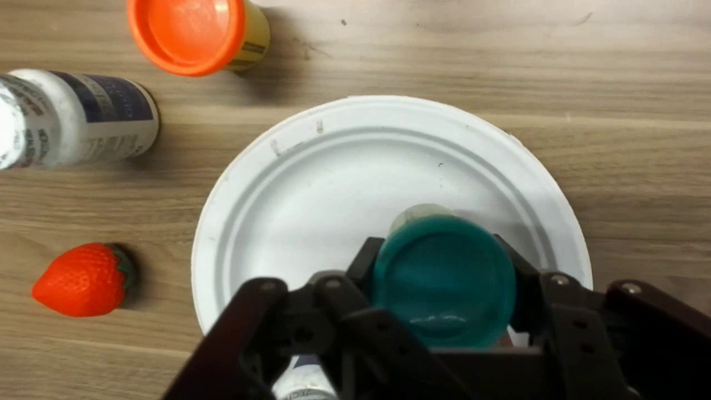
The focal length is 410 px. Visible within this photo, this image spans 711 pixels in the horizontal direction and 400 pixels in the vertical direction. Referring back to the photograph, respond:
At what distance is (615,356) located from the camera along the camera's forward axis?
0.087 meters

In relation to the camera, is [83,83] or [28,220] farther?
[28,220]

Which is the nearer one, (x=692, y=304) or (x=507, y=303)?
(x=507, y=303)

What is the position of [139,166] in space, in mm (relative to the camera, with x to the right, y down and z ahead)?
(-134, -22, 251)

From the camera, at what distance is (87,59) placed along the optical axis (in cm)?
24.1

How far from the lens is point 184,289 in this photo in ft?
0.869

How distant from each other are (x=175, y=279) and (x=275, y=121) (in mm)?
124

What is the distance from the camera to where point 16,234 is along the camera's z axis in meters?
0.277

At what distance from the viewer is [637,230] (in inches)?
8.37

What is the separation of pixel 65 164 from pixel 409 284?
0.170 metres

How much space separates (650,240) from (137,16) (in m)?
0.269

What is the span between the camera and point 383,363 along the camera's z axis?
8.5cm

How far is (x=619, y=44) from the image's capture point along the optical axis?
0.640ft

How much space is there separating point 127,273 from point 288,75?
0.508ft

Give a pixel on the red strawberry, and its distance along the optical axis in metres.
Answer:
(80, 280), 0.230 metres

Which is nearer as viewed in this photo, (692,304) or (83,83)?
(83,83)

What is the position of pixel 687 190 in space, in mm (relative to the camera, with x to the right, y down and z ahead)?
(165, -6, 205)

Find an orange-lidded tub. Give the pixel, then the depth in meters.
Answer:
(186, 30), 0.177 meters

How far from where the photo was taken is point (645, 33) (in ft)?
0.631
